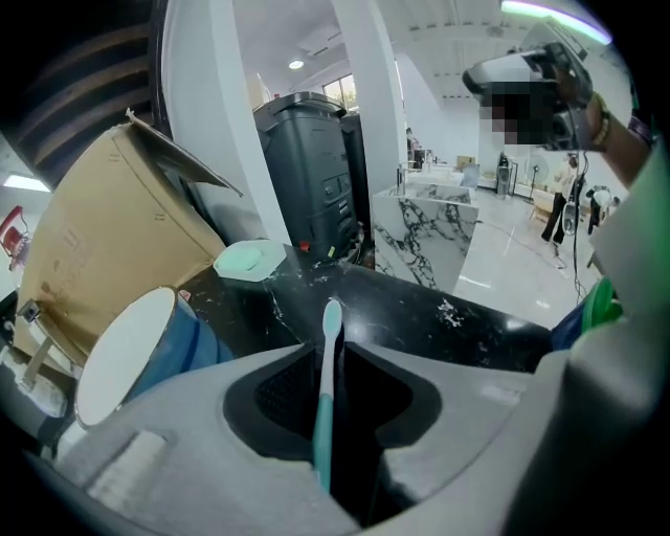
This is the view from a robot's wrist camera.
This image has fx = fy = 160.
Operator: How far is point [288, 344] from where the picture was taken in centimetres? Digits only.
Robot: 13.0
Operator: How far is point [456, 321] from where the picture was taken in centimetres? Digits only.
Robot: 11.5
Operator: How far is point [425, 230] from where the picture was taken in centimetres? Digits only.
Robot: 63.3
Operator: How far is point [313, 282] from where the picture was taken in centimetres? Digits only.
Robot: 19.1
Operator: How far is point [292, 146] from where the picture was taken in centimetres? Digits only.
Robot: 61.7
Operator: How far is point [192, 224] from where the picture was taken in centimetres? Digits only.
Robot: 23.7
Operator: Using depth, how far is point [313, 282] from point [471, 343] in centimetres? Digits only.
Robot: 17.2
